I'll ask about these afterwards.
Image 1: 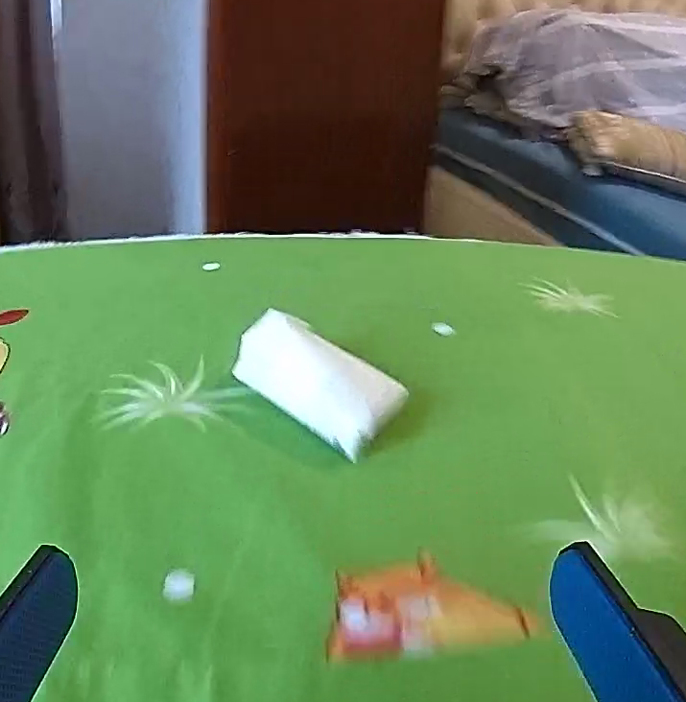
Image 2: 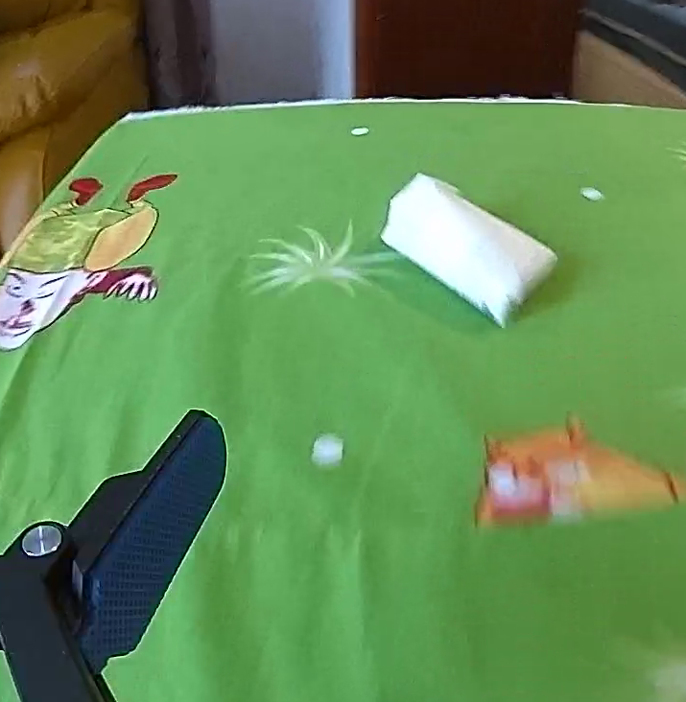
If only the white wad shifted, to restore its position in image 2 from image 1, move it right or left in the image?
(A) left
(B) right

B

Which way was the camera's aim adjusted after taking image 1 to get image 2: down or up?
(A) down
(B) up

A

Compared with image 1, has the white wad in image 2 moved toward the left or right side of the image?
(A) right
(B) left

A

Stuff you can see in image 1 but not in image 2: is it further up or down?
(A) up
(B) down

A

